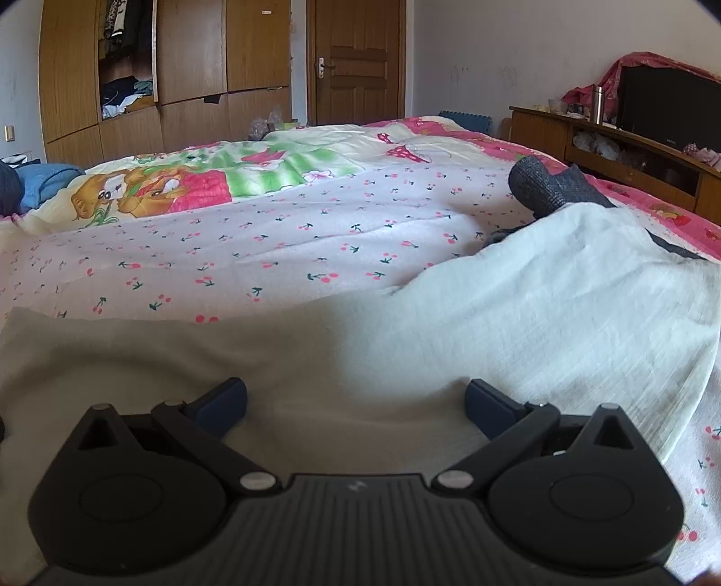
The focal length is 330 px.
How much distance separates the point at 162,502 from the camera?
0.043 metres

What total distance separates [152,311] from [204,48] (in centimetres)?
211.0

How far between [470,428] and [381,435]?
34mm

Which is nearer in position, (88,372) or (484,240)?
(88,372)

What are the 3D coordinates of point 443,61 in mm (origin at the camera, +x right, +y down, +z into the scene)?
(717, -1959, 2175)

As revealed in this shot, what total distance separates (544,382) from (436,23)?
3.091m

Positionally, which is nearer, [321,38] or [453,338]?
[453,338]

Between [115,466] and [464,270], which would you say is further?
[464,270]

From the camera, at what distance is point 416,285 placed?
18.0cm

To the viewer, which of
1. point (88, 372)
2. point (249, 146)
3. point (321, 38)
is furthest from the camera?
point (321, 38)

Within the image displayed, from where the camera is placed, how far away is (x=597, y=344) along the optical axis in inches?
5.58

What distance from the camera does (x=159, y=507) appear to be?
0.041 meters

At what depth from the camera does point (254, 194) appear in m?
0.413

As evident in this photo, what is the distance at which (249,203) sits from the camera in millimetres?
356

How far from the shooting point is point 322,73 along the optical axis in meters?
2.271

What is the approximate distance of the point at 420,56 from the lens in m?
2.379

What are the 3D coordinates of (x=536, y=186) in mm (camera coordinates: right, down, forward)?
(137, -87, 217)

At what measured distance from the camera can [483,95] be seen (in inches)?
77.14

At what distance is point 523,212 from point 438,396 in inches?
12.31

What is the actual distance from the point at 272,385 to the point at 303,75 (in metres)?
2.818

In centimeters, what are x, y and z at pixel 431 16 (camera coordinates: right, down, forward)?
(64.9, -243.4, 204.5)

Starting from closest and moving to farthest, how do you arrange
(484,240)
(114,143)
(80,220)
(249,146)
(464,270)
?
(464,270)
(484,240)
(80,220)
(249,146)
(114,143)

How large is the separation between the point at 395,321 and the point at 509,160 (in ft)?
2.135
